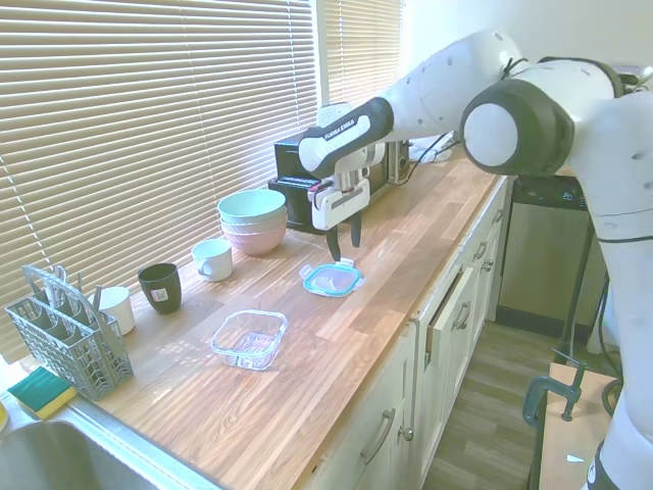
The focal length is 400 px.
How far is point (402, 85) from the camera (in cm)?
58.0
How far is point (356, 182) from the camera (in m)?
0.888
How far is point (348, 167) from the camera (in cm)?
76.3
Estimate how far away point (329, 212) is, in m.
0.866
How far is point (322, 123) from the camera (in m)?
0.829
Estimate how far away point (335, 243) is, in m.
0.919
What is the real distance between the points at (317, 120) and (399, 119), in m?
0.292
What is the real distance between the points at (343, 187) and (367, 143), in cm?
24.4
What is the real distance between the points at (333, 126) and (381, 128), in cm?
10.7
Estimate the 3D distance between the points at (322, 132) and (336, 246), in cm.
30.1
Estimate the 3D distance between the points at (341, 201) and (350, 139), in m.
0.261
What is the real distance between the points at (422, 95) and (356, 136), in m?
0.125
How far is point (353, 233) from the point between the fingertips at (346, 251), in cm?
5.2
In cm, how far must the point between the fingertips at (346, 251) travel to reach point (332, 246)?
6.4
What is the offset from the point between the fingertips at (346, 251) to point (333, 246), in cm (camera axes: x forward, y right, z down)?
-5.4, -3.3, -1.3
